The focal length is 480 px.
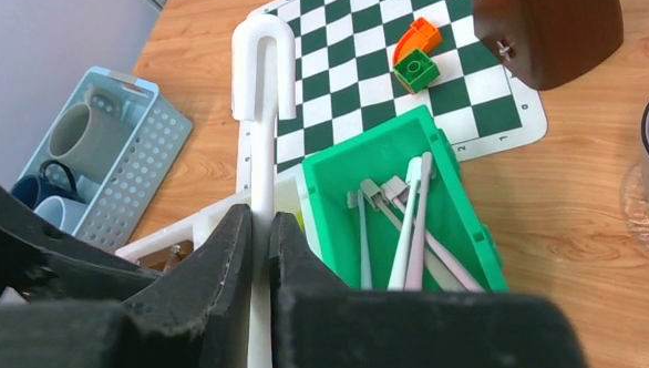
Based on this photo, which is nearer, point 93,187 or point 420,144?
point 420,144

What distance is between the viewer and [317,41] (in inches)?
23.90

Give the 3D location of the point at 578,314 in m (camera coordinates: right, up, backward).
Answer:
(0.183, -0.094, -0.365)

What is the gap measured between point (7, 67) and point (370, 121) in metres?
0.566

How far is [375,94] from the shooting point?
1.731 ft

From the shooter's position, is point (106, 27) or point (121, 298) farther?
point (106, 27)

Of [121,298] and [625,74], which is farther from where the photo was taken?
[625,74]

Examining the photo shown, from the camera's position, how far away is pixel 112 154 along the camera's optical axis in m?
0.660

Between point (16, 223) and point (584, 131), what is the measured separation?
417mm

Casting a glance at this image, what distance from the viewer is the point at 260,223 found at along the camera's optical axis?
0.128 meters

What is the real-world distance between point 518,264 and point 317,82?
0.308 meters

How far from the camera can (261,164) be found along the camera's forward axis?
0.133m

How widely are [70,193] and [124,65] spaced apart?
0.929 feet

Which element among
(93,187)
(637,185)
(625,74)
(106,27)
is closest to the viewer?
(637,185)

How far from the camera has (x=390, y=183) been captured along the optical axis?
45.5cm

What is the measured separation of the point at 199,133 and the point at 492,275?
441mm

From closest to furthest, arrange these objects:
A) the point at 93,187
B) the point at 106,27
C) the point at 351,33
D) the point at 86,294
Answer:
the point at 86,294 < the point at 351,33 < the point at 93,187 < the point at 106,27

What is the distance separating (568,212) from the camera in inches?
15.55

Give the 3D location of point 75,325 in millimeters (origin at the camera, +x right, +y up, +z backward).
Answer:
(-18, -10, -32)

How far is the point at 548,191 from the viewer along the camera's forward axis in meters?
0.408

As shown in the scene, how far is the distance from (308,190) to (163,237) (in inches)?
6.90

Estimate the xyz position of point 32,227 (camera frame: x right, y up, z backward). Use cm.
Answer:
(-11.7, -1.8, -18.2)

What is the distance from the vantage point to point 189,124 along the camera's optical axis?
644 mm
